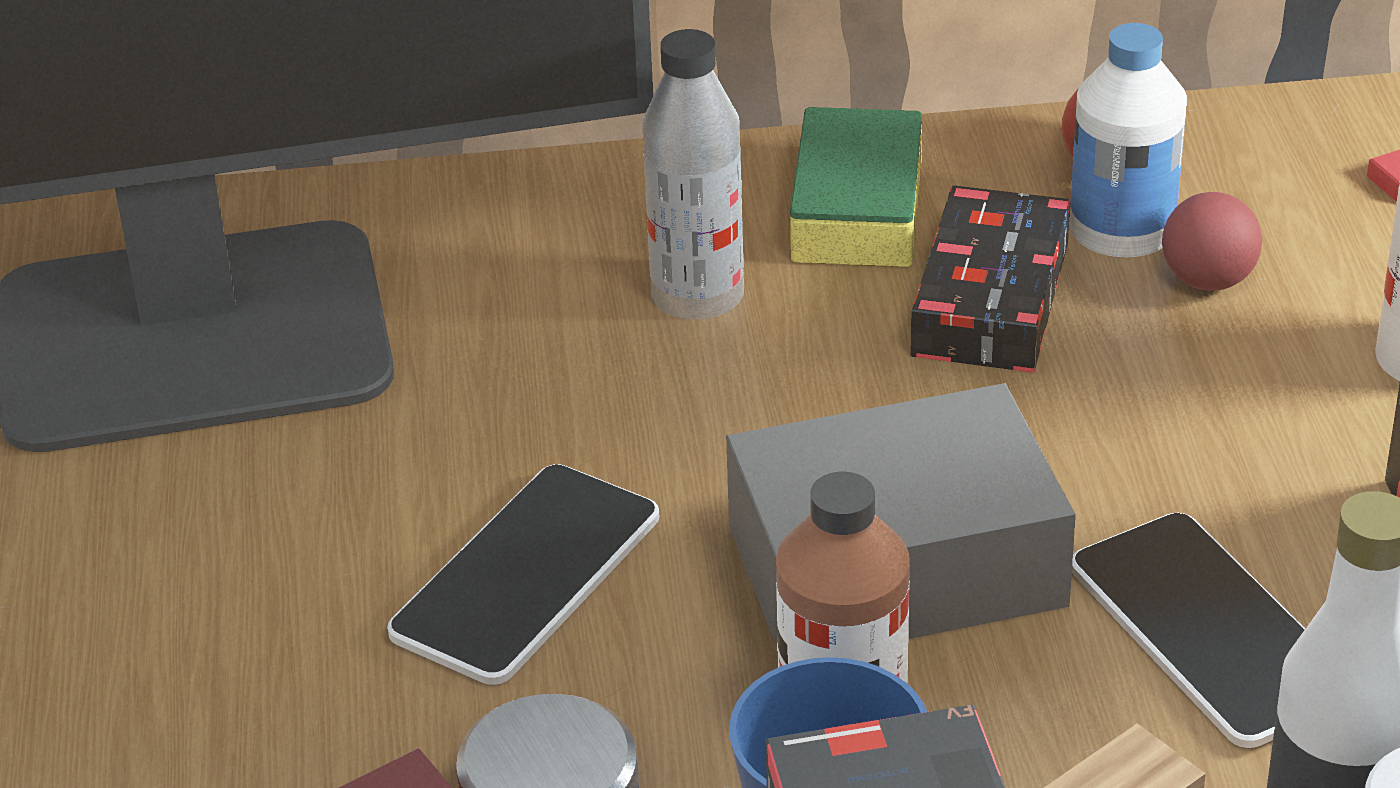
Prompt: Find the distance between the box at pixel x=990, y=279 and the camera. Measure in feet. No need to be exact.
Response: 5 feet

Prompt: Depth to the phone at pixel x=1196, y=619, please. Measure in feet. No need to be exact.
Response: 5 feet

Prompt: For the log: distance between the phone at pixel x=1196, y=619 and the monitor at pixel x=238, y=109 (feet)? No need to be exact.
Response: 2 feet

